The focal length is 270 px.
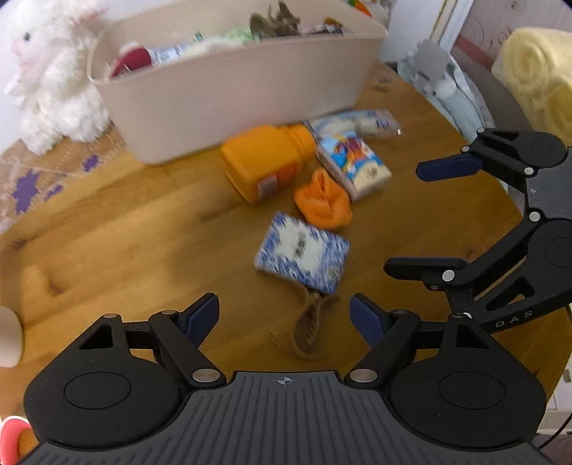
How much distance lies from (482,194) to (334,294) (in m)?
0.26

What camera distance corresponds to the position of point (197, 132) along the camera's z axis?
0.23 meters

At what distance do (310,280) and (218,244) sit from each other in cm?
8.5

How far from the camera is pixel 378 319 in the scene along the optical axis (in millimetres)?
100

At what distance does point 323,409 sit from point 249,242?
18.5 centimetres

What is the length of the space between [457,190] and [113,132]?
44.4cm

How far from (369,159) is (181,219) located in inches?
7.48

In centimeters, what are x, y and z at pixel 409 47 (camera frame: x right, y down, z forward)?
(34.4, -52.5, 54.6)

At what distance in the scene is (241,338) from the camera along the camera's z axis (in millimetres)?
195

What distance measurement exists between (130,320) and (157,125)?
0.548 feet

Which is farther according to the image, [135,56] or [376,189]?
[376,189]

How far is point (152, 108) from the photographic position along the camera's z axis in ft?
0.58

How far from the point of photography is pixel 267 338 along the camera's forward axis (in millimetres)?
197

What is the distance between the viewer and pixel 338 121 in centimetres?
27.7

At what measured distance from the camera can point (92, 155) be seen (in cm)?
25.6

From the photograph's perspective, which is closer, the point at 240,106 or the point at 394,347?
the point at 394,347

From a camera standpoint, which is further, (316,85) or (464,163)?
(316,85)

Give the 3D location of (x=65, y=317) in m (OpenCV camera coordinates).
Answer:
(-0.210, 0.077, 0.181)

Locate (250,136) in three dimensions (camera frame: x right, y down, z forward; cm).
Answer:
(-3.2, -9.0, 22.8)

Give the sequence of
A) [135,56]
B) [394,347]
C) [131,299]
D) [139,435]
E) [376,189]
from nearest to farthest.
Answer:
1. [139,435]
2. [394,347]
3. [135,56]
4. [131,299]
5. [376,189]

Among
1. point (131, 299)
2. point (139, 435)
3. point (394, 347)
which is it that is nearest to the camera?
point (139, 435)

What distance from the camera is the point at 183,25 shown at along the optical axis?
0.26m

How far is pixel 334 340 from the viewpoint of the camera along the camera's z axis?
201mm
